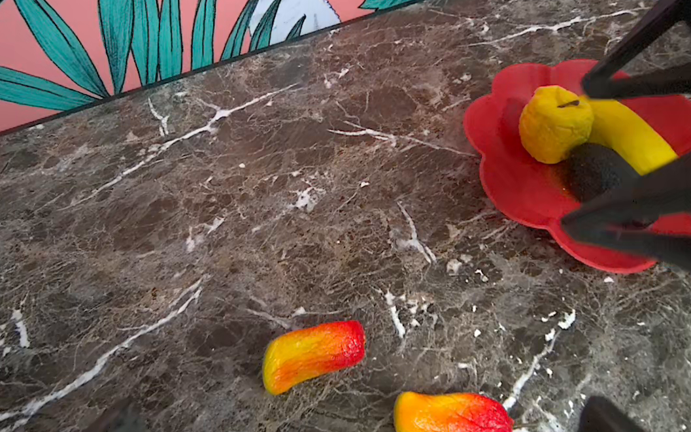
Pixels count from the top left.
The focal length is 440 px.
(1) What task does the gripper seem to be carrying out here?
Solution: It seems to be gathering toy fruit into a bowl.
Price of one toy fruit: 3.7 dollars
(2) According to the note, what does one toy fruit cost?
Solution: 3.7 dollars
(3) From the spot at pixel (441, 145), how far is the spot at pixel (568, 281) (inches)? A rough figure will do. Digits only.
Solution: 7
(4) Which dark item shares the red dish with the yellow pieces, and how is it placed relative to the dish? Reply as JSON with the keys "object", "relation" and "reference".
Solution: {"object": "dark oval item", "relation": "in", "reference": "red dish"}
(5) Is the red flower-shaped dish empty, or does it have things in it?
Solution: It has things in it
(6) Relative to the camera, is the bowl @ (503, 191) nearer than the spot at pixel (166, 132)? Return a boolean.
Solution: True
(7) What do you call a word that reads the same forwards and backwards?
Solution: A palindrome
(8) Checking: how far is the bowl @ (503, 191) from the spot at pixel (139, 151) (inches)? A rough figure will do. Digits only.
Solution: 16
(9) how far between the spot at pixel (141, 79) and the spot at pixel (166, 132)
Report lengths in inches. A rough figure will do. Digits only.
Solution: 4
